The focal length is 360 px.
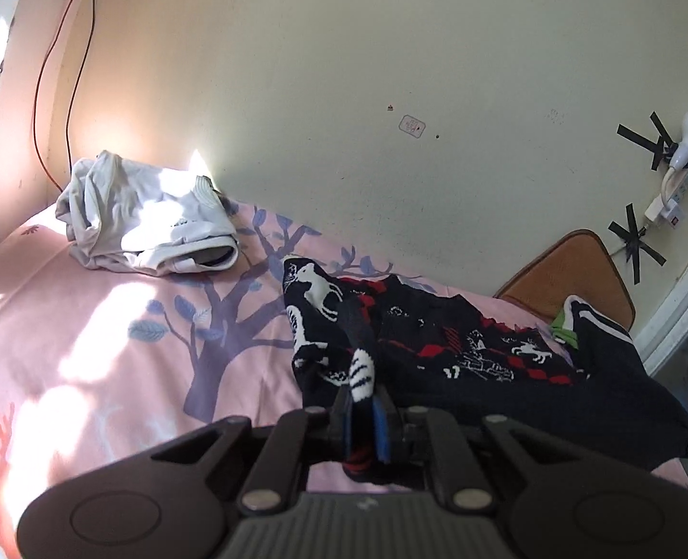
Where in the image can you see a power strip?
(679, 191)

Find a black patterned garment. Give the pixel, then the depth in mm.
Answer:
[453,349], 408 mm

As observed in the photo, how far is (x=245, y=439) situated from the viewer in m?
0.080

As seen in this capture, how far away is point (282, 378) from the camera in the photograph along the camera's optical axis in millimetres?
284

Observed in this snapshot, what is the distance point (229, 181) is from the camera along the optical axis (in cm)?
50.1

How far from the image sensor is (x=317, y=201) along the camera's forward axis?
20.56 inches

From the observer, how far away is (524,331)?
0.514 m

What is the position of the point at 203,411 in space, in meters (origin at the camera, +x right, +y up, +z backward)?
(-0.102, -0.093, -0.228)

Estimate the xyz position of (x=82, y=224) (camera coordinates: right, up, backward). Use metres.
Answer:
(-0.250, 0.057, -0.268)

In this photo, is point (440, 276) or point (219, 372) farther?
point (440, 276)

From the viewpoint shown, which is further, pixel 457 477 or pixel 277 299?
pixel 277 299

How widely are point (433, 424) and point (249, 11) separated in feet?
1.686

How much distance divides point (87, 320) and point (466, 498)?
30.6cm

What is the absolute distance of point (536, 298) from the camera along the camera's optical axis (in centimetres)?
59.7

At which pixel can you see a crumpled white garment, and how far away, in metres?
(146,220), 0.355 metres

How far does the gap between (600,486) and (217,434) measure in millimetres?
89

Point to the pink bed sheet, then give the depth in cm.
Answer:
[93, 339], 23.2 cm

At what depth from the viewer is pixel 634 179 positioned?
0.478 metres

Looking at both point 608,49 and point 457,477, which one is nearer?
point 457,477

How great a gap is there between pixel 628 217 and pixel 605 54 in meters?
0.320

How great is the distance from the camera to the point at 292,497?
5.8 cm
